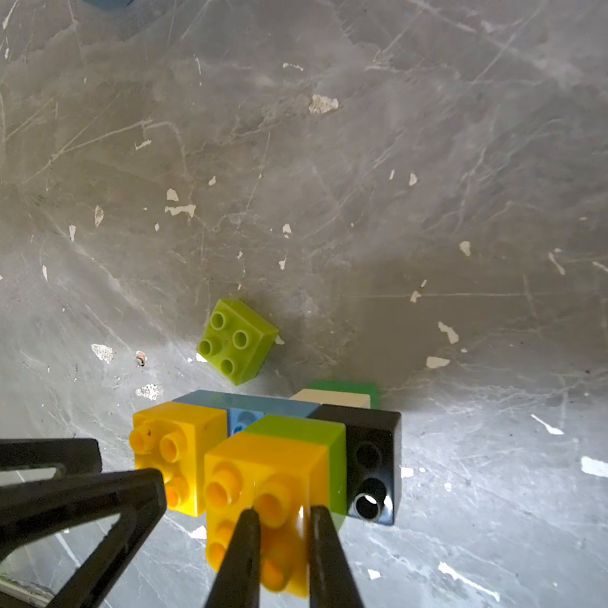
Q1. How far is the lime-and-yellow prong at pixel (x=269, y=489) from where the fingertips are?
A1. Close to 2 centimetres.

